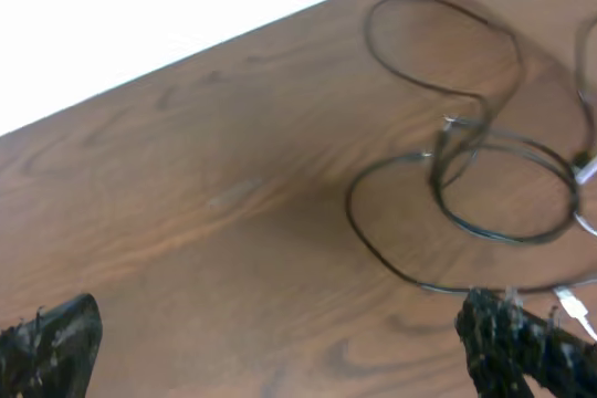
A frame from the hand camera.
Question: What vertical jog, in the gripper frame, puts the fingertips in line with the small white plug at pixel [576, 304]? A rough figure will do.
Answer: 18 centimeters down.

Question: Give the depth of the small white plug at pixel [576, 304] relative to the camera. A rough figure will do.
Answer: 36 centimeters.

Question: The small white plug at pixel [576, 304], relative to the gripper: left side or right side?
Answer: Right.

